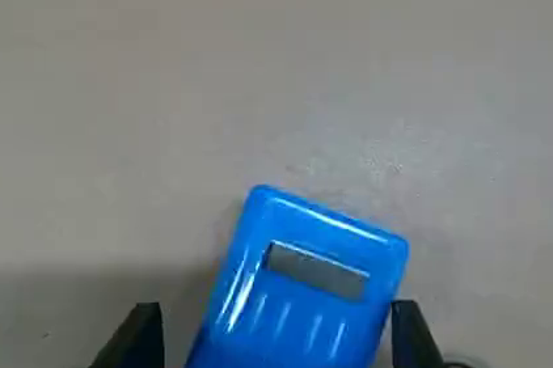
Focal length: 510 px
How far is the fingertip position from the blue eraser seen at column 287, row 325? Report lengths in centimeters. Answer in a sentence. Distance from the claw tips to the blue eraser seen at column 287, row 325 is estimated at 1.2 cm.
